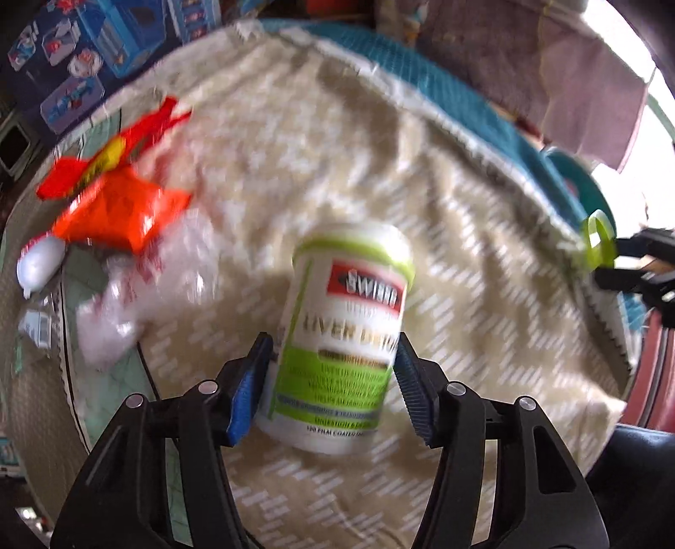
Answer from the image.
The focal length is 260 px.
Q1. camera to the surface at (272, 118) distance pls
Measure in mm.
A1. Its depth is about 199 mm.

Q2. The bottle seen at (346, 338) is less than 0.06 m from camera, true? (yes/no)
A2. no

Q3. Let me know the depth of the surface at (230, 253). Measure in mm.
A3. That's 147 mm.

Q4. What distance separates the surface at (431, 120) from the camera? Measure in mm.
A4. 195 mm, roughly.

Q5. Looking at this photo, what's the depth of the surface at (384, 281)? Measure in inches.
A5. About 3.6 in.

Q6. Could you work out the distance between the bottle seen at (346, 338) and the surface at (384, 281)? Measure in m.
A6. Estimated: 0.025 m.

